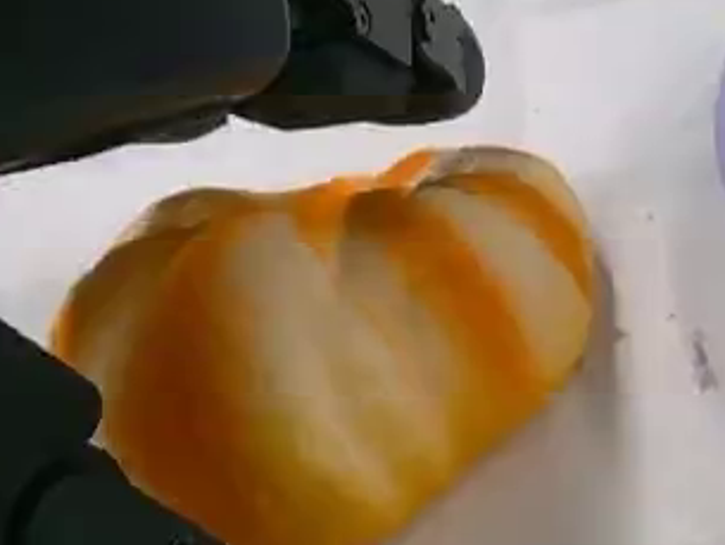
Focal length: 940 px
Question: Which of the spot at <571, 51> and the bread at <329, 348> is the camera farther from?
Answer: the spot at <571, 51>

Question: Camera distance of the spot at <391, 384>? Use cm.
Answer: roughly 14.7 cm

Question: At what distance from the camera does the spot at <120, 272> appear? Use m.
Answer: roughly 0.155 m

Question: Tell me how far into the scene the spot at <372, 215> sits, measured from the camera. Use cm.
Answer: roughly 15.7 cm

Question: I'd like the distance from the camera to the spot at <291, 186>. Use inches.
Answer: roughly 10.0 in

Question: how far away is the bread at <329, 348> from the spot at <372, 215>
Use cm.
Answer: roughly 2.5 cm

